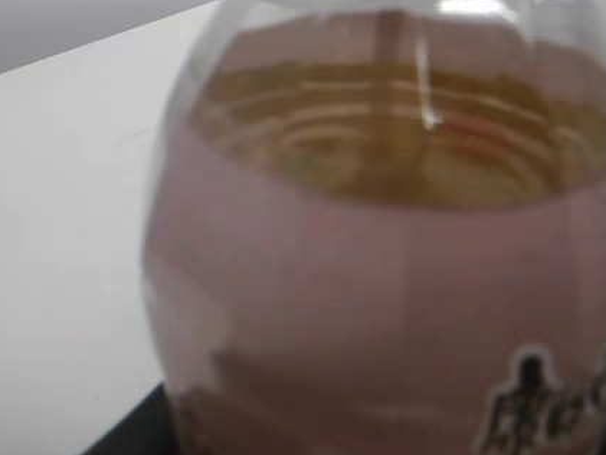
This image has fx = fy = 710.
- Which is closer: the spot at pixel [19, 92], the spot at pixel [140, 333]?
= spot at pixel [140, 333]
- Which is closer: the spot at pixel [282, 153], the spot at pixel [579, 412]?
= spot at pixel [579, 412]
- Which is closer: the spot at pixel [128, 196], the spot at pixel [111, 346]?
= spot at pixel [111, 346]
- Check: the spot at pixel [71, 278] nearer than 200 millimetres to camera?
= no
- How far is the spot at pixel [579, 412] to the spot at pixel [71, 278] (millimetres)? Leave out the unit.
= 275
